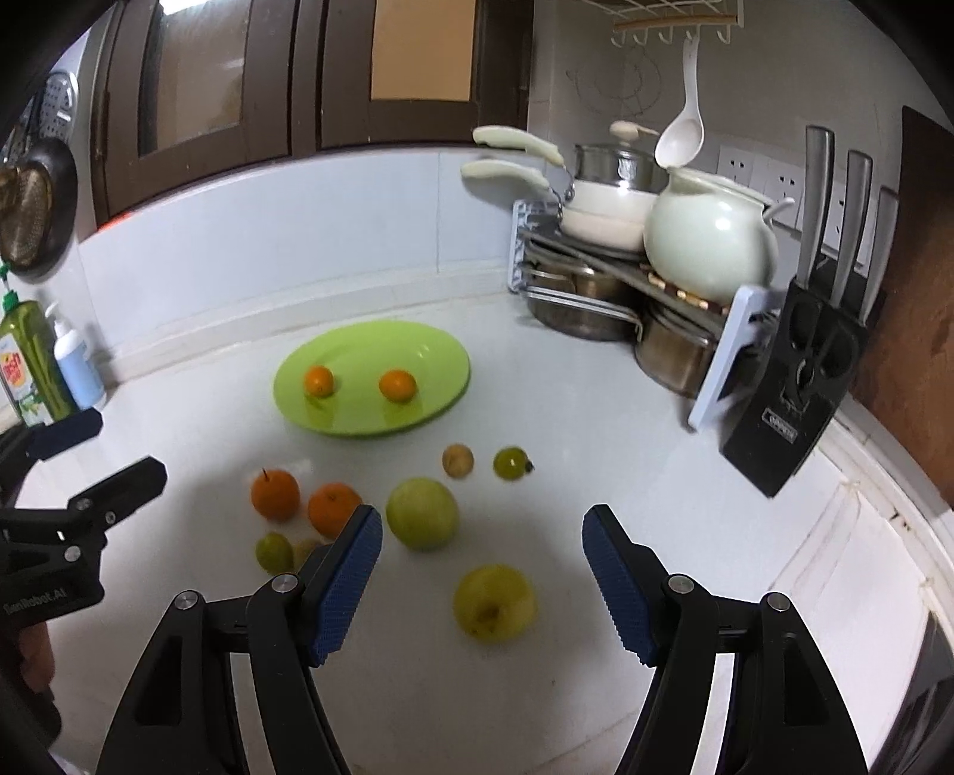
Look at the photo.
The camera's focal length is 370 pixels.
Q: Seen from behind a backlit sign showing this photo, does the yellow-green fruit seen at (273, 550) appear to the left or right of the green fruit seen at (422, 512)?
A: right
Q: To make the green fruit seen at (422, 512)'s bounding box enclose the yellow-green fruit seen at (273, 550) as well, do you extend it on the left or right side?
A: left
